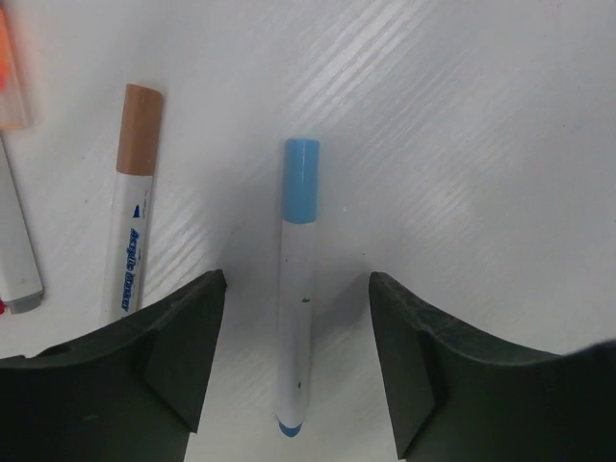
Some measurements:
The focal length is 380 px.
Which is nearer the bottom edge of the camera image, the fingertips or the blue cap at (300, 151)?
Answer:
The fingertips
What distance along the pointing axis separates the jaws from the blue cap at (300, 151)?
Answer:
Approx. 0.027 m
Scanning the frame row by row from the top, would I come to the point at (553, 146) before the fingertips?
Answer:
Yes
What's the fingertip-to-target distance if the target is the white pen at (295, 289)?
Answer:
Approx. 0.005 m
